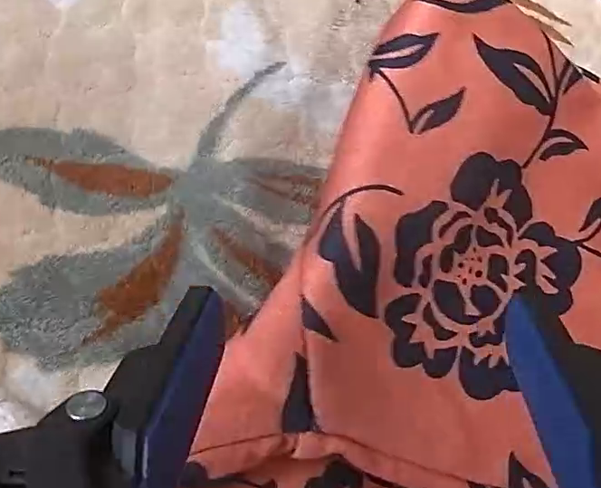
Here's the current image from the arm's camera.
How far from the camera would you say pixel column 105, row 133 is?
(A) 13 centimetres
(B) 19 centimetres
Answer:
(B)
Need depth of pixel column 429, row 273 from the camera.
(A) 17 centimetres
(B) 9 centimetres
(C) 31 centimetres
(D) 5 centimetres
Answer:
(A)
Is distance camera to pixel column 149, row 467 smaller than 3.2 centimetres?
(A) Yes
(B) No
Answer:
(B)
